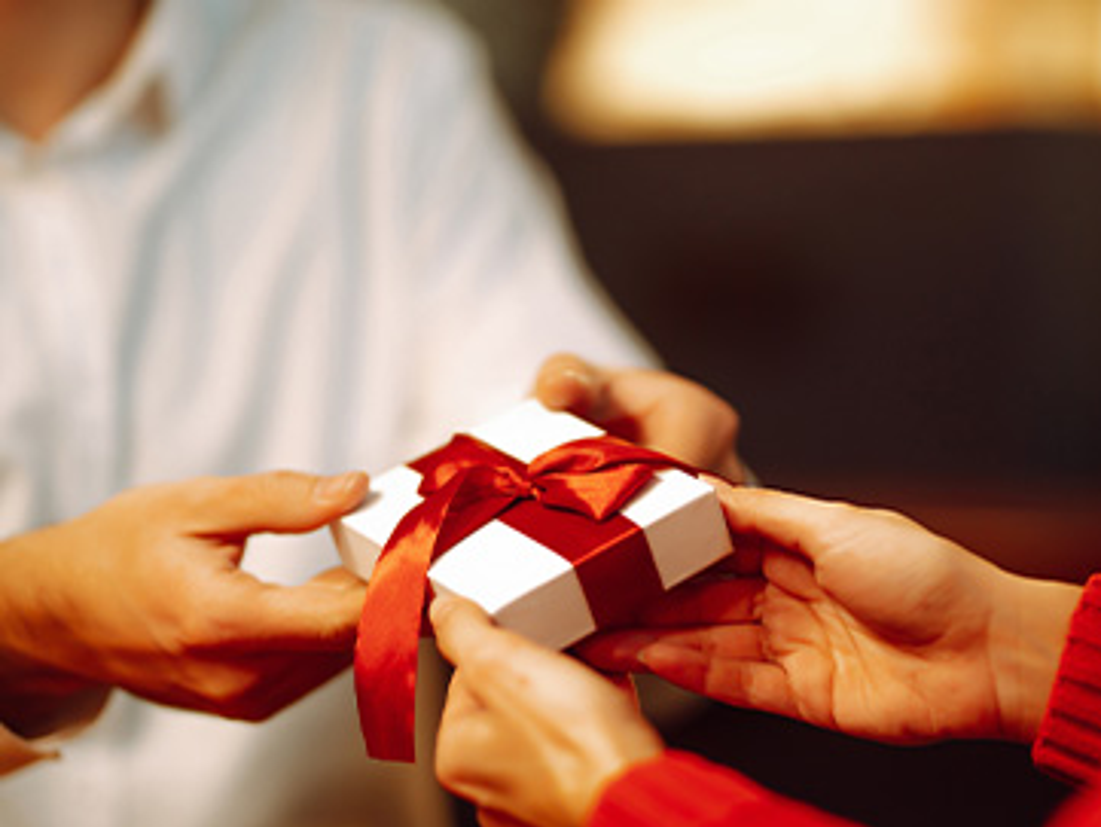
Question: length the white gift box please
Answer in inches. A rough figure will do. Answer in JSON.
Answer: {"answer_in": 6}

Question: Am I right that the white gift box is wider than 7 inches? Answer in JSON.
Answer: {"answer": false}

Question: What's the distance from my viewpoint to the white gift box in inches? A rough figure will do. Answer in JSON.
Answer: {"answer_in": 29}

